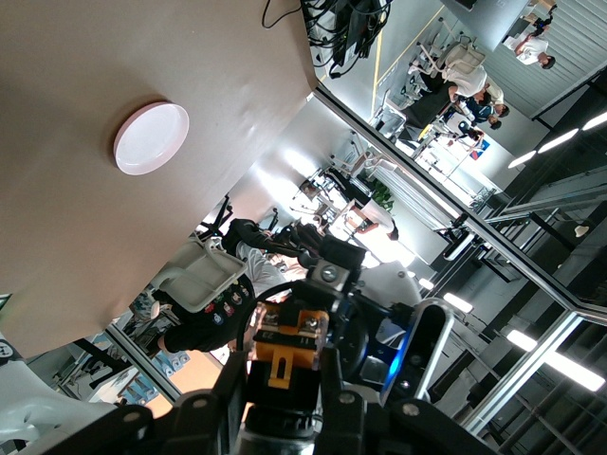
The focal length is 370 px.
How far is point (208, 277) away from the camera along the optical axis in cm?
209.4

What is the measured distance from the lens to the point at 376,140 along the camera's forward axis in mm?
1272

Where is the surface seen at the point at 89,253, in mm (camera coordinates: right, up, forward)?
(-549, -56, 923)

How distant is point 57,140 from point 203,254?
5.271 ft

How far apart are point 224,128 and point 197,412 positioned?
99.2 cm

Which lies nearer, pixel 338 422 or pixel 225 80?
pixel 338 422

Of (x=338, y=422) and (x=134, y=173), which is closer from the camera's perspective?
(x=338, y=422)

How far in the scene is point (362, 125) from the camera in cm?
127.0

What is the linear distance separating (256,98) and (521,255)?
961 millimetres

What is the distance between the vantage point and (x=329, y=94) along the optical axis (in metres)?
1.29

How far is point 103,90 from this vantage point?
0.61 metres

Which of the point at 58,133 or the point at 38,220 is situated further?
the point at 38,220

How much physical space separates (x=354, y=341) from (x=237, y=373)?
0.830 ft

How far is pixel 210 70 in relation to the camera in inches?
31.17

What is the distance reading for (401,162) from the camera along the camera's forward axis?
1.26 metres

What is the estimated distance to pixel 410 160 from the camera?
4.098 ft

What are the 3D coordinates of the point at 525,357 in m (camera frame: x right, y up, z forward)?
(0.715, -0.412, 1.189)

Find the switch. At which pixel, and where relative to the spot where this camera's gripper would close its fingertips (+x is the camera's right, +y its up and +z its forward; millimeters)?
(289,347), offset (1, -1, 36)
